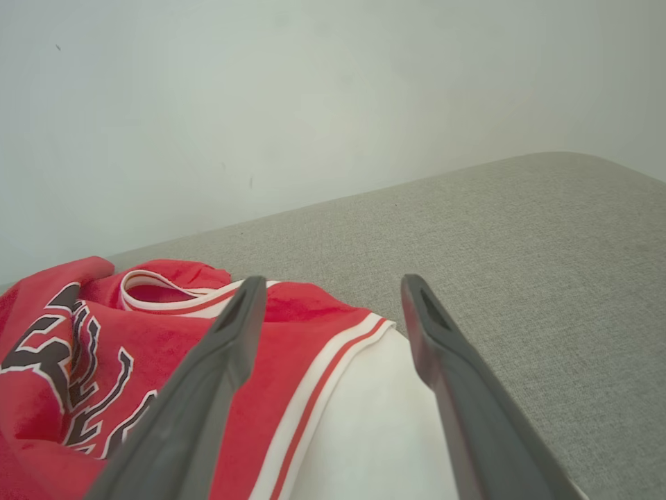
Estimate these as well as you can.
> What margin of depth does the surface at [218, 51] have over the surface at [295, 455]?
12.4 inches more distance.
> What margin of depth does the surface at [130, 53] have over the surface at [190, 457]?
15.4 inches more distance.
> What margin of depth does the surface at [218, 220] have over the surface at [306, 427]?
17.1 inches more distance.
